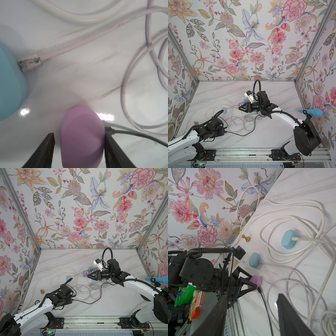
(1) How big is the sideways gap from the hand to the pink headset case at (81, 141), and which way? Give it in centimeters.
Solution: 0.2 centimetres right
